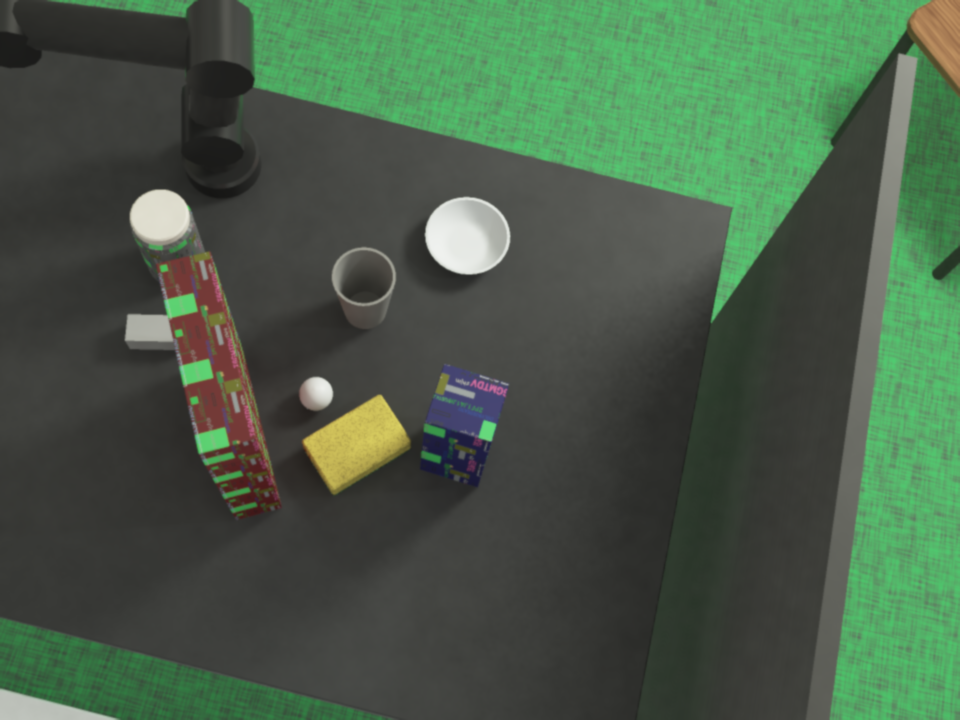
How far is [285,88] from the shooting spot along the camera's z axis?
2686mm

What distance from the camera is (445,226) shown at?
5.051 feet

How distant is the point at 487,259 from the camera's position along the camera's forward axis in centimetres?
152.7

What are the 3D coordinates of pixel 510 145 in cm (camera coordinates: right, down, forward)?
(6.9, -48.2, 267.8)

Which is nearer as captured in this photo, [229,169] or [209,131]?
[209,131]

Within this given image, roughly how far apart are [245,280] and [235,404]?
396 mm

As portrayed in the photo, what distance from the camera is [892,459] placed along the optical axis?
8.176 feet

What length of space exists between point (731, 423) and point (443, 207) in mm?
485

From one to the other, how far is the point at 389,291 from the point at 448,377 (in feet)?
0.594

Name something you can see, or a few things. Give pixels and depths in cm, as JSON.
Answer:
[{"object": "box", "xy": [218, 385], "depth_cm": 114.4}, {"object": "bowl", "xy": [467, 235], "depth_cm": 154.2}]

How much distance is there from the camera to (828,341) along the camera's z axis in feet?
4.048

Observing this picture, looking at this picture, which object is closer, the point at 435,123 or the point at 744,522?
the point at 744,522

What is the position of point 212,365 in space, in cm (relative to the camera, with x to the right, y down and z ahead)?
(-25.8, 0.5, 115.0)

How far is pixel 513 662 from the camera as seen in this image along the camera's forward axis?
1.368m

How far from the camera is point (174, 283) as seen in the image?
117.6 centimetres

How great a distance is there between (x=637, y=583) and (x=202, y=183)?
73.2 cm

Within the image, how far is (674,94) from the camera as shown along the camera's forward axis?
275.5cm

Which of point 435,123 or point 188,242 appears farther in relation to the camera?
point 435,123
